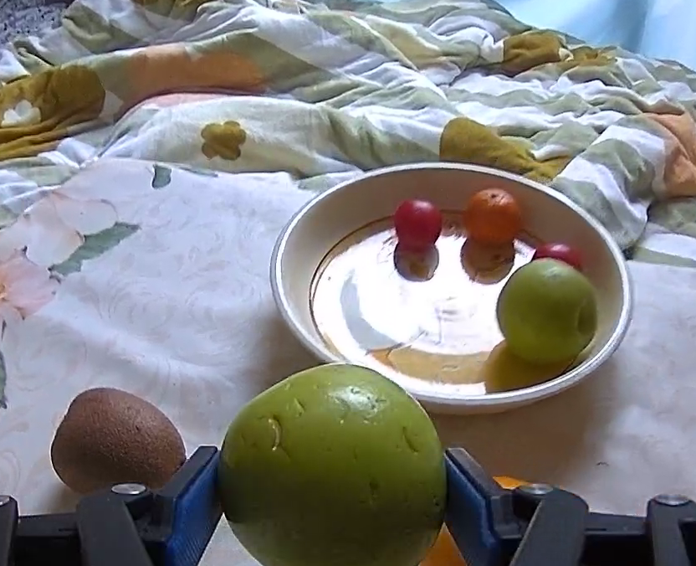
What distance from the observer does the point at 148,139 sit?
2.691 feet

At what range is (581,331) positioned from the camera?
0.927ft

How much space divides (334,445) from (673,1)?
152.3 centimetres

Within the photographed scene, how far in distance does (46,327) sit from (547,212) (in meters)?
0.315

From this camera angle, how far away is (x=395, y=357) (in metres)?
0.313

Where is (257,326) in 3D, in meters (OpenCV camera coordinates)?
(-0.050, 0.024, 0.342)

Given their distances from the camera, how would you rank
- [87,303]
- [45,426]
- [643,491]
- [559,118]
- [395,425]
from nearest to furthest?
[395,425]
[643,491]
[45,426]
[87,303]
[559,118]

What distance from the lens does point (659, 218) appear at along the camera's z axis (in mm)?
733

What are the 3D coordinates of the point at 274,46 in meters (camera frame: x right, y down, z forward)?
(-0.113, -0.376, 0.937)

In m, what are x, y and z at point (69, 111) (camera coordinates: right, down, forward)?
(-0.470, -0.296, 0.960)

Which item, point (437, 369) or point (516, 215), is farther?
point (516, 215)

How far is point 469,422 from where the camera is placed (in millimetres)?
289

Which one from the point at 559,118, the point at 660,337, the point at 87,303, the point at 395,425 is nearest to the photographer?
the point at 395,425

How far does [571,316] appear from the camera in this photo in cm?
28.0

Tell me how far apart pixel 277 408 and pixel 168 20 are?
1.101m

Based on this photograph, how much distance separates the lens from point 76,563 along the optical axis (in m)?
0.084

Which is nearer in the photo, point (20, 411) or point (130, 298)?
point (20, 411)

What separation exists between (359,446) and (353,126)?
73.5cm

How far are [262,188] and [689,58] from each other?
1316 millimetres

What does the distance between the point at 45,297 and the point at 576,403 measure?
319 millimetres

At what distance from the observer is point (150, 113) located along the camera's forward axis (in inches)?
34.38

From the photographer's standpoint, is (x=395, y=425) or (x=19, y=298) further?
(x=19, y=298)

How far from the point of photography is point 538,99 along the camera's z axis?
0.962m
